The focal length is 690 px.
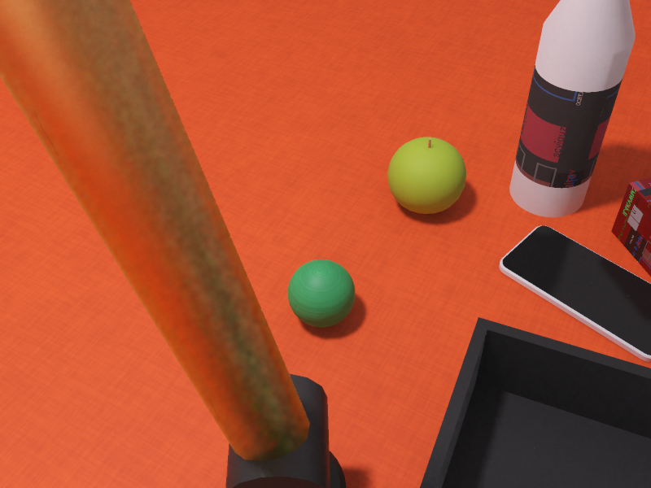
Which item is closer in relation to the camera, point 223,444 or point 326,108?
point 223,444

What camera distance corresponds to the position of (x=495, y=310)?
0.622m

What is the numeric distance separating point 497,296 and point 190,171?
43.2cm

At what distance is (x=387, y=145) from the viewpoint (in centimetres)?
79.0

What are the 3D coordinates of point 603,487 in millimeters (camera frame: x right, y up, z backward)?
(203, -178, -503)

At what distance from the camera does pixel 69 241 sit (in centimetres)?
70.3

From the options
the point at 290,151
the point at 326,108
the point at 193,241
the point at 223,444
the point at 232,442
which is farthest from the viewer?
the point at 326,108

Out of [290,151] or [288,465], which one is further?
[290,151]

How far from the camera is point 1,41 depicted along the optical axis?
0.203 m

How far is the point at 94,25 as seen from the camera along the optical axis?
0.680ft

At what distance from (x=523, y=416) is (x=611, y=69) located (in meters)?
0.296

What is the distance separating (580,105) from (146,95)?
470 mm

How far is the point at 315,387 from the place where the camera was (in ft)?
1.456

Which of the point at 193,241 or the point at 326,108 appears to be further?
the point at 326,108

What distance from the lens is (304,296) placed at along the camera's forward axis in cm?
57.9

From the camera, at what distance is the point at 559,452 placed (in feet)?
1.717

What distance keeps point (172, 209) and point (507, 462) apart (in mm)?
370

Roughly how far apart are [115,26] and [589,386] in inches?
17.12

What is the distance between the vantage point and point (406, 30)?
96.3 centimetres

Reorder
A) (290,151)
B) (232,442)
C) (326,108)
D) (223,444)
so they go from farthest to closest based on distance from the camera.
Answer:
(326,108)
(290,151)
(223,444)
(232,442)

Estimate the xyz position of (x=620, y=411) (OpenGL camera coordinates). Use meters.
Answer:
(0.222, -0.127, -0.520)

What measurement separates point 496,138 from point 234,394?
0.542 m

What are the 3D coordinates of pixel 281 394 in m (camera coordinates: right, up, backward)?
(-0.024, -0.081, -0.370)
